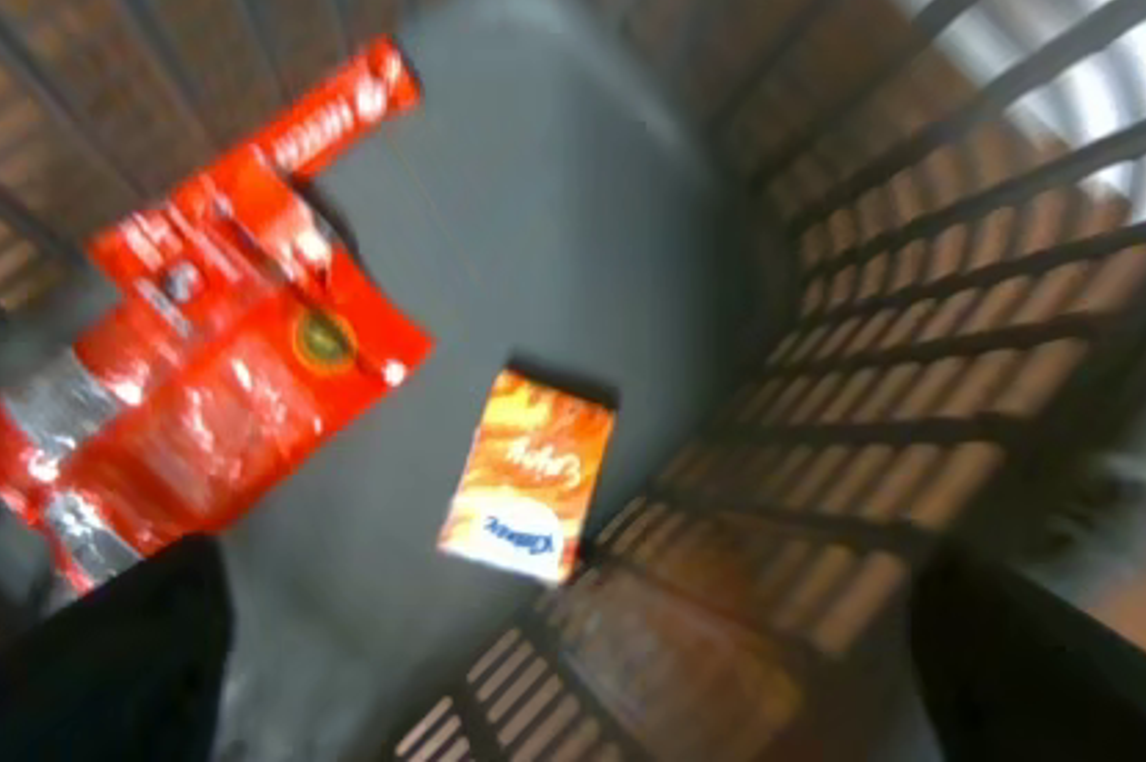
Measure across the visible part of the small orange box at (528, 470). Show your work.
True size ~ 5.3 cm
Edges: (469, 452), (596, 492)
Size in the image = sqrt((596 - 469)**2 + (492 - 452)**2) = 133 px
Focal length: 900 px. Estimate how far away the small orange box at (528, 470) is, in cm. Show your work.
Distance from the camera = focal length * true size / size in the image = 900 * 5.3 / 133 = 35.9 cm
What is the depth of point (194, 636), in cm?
8.9
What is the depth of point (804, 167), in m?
0.394
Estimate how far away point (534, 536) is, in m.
0.350
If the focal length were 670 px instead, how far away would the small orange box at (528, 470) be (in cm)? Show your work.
Distance from the camera = focal length * true size / size in the image = 670 * 5.3 / 133 = 26.7 cm
